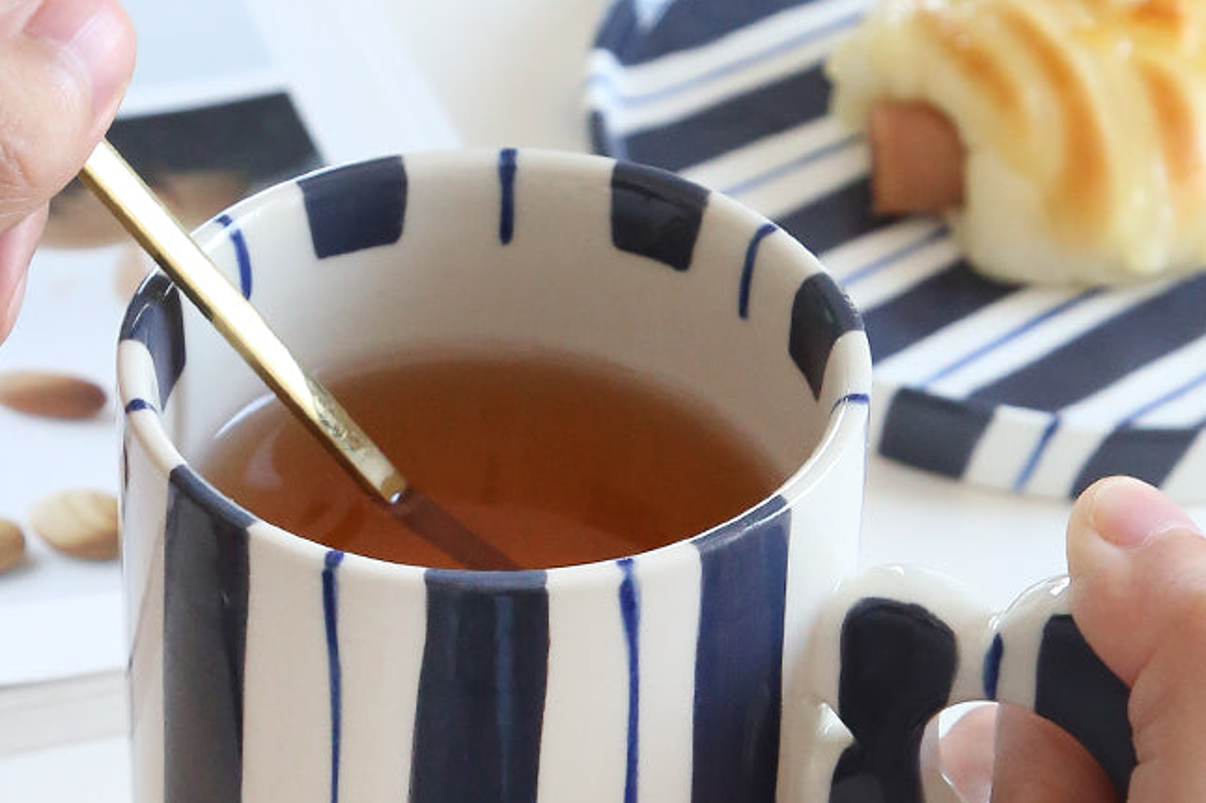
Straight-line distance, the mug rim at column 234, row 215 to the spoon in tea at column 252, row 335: 1.6 centimeters.
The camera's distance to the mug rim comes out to 34.8 centimeters.
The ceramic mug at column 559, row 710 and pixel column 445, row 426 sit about 8.5 centimeters from each other.
